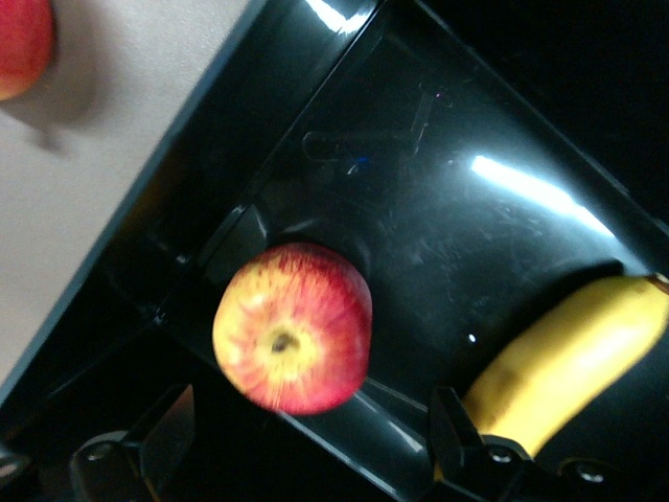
In the camera's image, would moving the banana straight to the right head it toward the apple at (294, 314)?
A. yes
B. no
Answer: B
Scanning the image column by column from left to right, which do you reach first, the banana or the apple?
A. the banana
B. the apple
Answer: B
